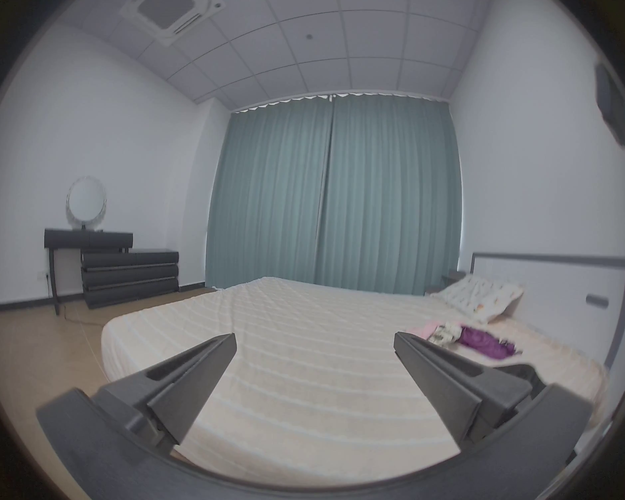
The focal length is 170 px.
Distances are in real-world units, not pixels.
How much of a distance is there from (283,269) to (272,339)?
149.3cm

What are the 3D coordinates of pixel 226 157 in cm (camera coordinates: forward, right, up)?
(231.8, -133.4, 143.9)

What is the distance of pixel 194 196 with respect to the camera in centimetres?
206.5

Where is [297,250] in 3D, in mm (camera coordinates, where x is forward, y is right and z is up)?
(2033, -173, -1)

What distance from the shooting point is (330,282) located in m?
1.940

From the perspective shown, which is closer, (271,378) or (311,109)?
(271,378)

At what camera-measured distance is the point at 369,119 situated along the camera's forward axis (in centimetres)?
180.6

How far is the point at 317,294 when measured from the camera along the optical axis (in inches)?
51.60

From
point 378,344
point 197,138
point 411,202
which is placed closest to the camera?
point 378,344

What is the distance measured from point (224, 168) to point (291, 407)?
9.445ft

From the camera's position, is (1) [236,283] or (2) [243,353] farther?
(1) [236,283]

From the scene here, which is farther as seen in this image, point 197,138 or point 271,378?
point 197,138

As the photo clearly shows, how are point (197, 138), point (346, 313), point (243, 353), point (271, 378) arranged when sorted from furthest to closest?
point (197, 138) > point (346, 313) > point (243, 353) > point (271, 378)

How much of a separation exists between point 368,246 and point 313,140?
148.3cm

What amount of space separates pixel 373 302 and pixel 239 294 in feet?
3.105

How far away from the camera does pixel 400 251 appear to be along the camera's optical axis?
1.753 m

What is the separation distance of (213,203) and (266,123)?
4.682 ft

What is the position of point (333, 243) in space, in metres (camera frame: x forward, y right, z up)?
(1.930, 0.235, 0.070)

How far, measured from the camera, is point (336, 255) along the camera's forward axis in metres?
1.921

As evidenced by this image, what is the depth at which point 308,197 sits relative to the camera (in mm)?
1997

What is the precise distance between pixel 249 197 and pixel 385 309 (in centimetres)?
206.7

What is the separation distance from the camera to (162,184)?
1803 mm

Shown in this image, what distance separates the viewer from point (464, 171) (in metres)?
1.454
